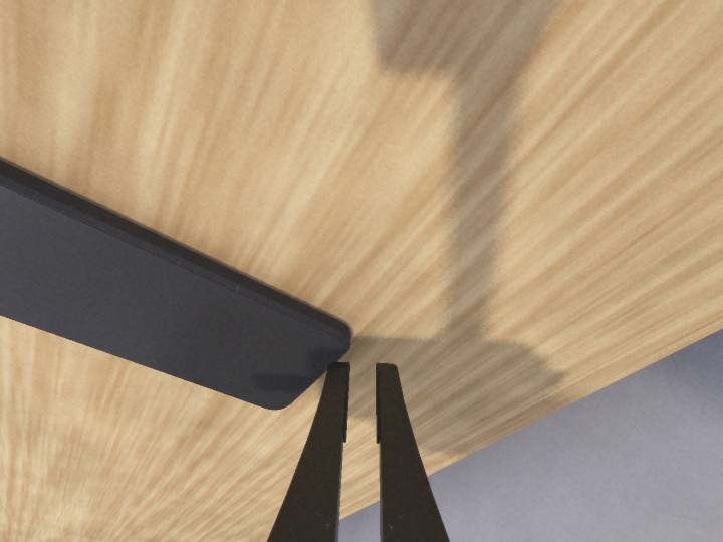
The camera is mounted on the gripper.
Seen from the camera, point (x=613, y=13) lies at a depth of 8cm.
By my estimate, the phone seen at (x=154, y=299) is 13cm from the camera.
The picture puts point (x=360, y=386) at a depth of 17cm.
As the crow flies, the phone seen at (x=154, y=299) to point (x=66, y=84) is 7cm.
Point (x=159, y=335) has a depth from the camera of 14cm.
Point (x=66, y=84) sits 9cm from the camera.
